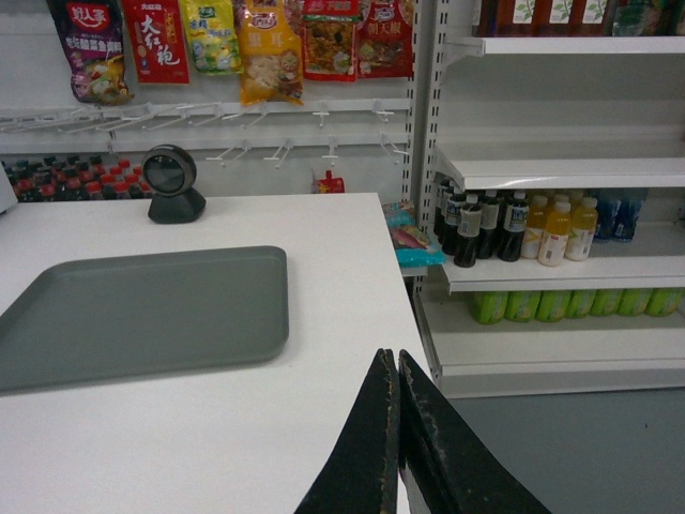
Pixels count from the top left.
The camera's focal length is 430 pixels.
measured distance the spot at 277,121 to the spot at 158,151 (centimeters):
56.9
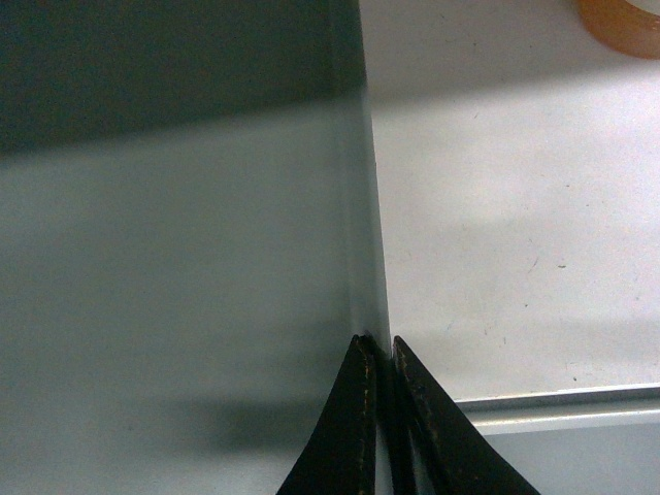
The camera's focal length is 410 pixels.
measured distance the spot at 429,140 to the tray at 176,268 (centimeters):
10.8
